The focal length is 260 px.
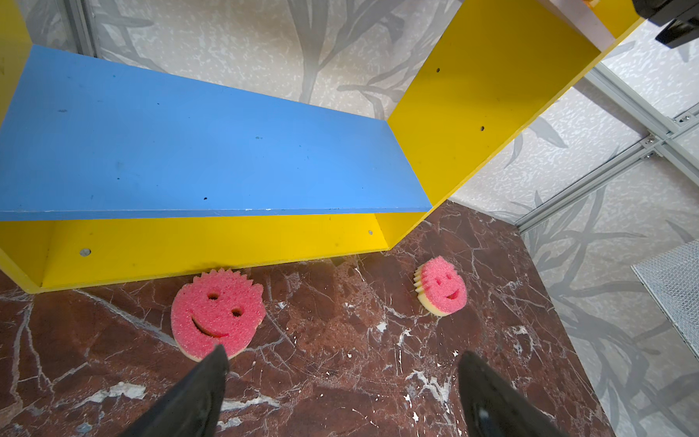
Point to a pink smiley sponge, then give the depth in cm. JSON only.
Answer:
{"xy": [216, 313], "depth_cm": 30.7}

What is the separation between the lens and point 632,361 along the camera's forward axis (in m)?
0.630

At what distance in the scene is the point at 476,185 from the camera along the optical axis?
79.9cm

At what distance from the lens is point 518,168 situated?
755 mm

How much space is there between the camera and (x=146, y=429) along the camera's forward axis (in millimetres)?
59

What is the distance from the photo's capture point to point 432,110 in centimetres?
44.2

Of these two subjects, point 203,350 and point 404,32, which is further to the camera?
point 404,32

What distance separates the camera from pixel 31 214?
0.636ft

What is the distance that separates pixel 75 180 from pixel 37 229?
106 mm

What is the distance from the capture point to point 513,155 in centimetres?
72.0

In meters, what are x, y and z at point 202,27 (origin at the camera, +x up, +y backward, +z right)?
(0.321, -0.463, -0.266)

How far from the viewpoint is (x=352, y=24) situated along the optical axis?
1.562 ft

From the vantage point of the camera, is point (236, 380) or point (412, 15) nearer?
point (236, 380)

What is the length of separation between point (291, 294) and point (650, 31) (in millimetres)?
791

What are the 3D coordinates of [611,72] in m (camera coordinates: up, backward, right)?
(0.263, -0.522, 0.504)

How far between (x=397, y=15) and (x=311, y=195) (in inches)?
14.38

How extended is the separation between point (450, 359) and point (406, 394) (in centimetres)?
11.7

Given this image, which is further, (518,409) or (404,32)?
(404,32)
